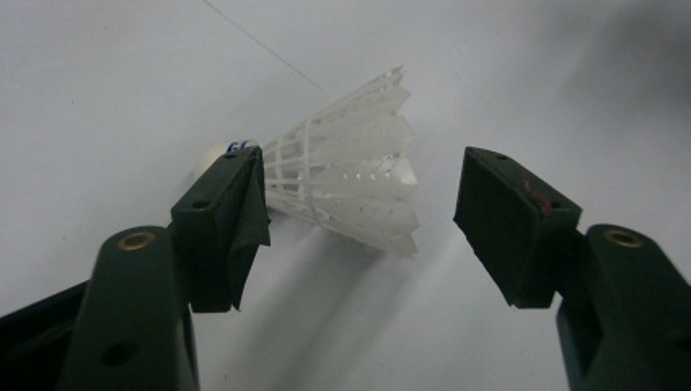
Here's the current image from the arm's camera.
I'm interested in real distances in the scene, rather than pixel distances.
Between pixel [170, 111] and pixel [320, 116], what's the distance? Approximately 0.079 m
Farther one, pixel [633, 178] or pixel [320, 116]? Pixel [633, 178]
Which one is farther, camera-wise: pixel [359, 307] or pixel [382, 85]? Pixel [359, 307]
